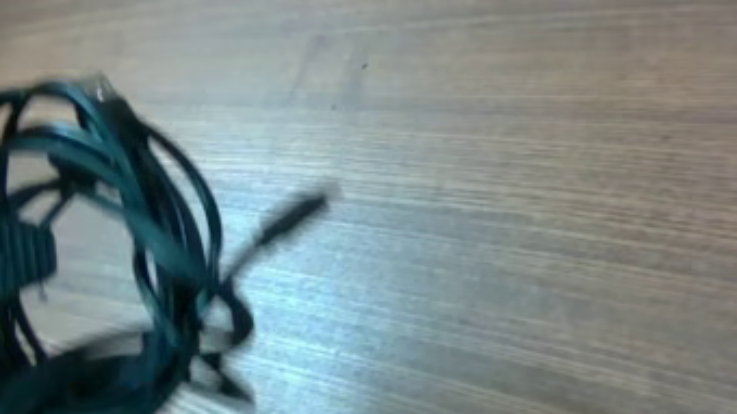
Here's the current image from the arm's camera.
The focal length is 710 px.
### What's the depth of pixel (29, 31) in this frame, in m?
0.560m

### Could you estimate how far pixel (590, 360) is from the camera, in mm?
291mm

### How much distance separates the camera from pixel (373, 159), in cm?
37.3cm

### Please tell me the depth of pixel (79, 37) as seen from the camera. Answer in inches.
20.7in

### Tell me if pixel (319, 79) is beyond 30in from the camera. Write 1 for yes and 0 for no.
0

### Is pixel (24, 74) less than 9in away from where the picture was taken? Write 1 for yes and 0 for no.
0

